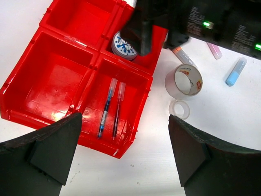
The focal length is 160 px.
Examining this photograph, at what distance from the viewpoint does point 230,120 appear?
46.0 centimetres

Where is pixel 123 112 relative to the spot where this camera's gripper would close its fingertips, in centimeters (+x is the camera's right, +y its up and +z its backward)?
(-1.1, -1.5, -23.0)

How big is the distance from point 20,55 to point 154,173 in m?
0.404

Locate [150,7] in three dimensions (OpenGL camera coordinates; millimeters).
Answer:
(23, 106, -185)

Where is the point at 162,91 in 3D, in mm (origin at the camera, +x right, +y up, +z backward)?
(84, 19, -420)

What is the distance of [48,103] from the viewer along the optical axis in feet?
1.121

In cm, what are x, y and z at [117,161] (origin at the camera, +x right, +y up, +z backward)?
(-2.9, -14.0, -36.0)

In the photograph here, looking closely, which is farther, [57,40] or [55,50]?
[55,50]

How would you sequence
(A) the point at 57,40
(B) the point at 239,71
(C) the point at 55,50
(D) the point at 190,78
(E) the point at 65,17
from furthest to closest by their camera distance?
1. (B) the point at 239,71
2. (D) the point at 190,78
3. (E) the point at 65,17
4. (C) the point at 55,50
5. (A) the point at 57,40

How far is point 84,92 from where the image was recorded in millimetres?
293

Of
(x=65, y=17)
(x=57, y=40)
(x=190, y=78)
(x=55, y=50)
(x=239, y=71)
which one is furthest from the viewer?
(x=239, y=71)

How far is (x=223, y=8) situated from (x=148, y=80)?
18.4 cm

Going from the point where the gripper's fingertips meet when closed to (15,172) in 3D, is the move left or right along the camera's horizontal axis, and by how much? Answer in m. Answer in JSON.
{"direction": "left", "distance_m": 0.042}

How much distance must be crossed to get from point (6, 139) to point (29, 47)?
7.33 inches

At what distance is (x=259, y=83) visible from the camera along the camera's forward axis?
51.7 cm

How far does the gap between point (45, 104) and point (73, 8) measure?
24.1 centimetres

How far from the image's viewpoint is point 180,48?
44.3cm

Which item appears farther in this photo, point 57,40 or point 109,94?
point 109,94

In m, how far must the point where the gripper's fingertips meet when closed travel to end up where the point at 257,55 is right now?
0.149

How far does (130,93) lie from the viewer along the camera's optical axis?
1.286ft

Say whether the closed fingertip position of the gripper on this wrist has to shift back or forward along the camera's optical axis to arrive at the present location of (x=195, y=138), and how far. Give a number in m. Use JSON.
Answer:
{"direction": "back", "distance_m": 0.062}

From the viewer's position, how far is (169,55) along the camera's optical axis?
0.445 meters

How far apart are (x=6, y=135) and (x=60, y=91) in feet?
0.433

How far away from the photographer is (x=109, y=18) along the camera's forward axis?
333 millimetres

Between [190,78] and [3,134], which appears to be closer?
[3,134]

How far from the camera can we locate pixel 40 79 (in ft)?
1.134

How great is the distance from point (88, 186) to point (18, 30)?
0.374m
